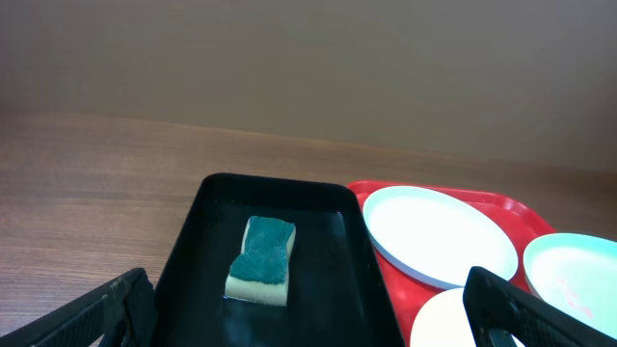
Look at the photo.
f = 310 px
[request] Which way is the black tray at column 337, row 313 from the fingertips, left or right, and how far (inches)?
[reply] Roughly 1 inch right for the black tray at column 337, row 313.
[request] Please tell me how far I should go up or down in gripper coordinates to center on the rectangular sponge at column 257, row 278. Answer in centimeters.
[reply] In the gripper's own frame, the vertical correction needed to align with the rectangular sponge at column 257, row 278 is 13 centimeters down.
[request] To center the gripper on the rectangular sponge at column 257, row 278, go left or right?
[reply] Left, I think.
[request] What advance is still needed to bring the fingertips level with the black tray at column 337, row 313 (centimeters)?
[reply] Approx. 13 centimeters.
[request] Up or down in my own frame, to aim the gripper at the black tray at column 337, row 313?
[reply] To aim directly at the black tray at column 337, row 313, the end effector must shift, in its own frame, down.
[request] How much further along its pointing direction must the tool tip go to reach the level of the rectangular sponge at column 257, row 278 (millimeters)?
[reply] Estimated 131 millimeters.
